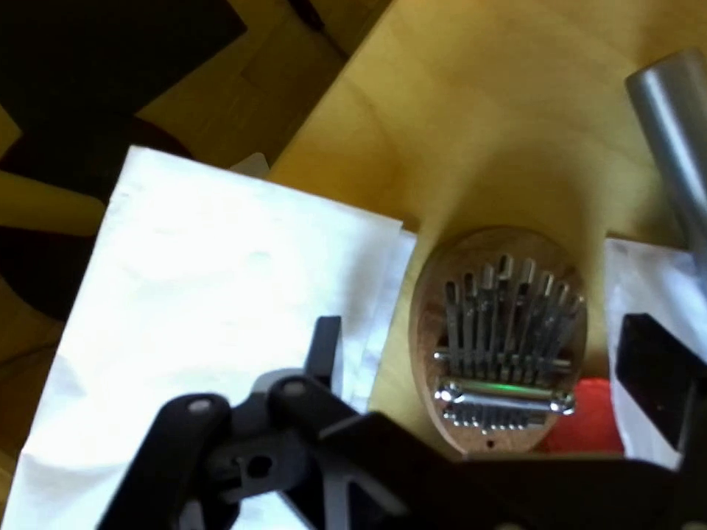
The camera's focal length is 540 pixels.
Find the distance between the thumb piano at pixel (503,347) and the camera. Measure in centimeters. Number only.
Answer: 15.0
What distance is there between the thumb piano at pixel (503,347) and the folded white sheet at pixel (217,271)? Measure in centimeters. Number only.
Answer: 8.7
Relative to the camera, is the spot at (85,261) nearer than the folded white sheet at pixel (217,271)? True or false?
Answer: false
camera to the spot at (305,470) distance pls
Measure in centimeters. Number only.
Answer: 11.8
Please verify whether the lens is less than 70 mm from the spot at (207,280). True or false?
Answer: false
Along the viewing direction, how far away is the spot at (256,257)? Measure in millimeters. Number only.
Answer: 165
